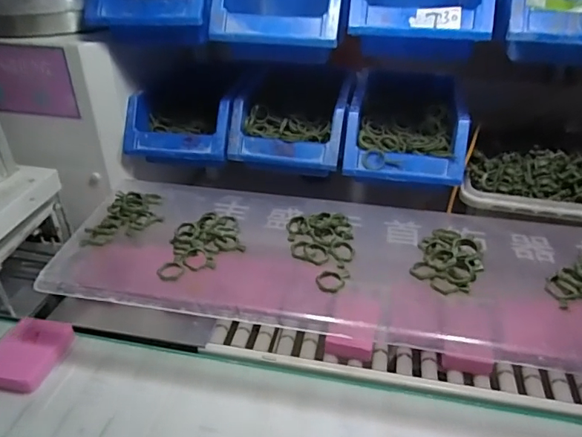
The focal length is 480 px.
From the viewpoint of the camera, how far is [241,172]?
2.495 feet

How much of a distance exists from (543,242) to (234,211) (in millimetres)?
295

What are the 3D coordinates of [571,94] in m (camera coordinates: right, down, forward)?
(0.340, -0.150, 0.584)

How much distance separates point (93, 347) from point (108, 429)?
3.62 inches

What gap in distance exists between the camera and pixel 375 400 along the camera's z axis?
41.3 cm

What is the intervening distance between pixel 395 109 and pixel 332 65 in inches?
4.32

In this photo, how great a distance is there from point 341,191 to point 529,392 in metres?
0.39

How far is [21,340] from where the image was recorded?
1.465 ft

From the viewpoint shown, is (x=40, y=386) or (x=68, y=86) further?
(x=68, y=86)

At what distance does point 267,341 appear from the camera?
486mm

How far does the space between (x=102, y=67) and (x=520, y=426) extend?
0.52 m

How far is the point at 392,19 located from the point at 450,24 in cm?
4.9

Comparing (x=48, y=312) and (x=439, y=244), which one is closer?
(x=439, y=244)

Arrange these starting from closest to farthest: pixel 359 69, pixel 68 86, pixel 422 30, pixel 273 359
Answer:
pixel 422 30
pixel 273 359
pixel 68 86
pixel 359 69

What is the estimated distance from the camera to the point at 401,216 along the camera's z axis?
1.577ft

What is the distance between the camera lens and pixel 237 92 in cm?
54.5

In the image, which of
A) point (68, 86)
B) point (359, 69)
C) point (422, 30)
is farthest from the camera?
point (359, 69)

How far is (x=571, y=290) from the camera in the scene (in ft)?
1.26

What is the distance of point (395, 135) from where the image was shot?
1.699 feet

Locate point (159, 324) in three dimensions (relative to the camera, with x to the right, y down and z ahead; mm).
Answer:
(-135, 109, 495)

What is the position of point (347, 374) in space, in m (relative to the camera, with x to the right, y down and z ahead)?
(0.052, 0.142, 0.437)

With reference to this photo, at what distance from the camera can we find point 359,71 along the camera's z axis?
0.60 m

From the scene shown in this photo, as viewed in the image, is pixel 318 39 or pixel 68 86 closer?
pixel 318 39
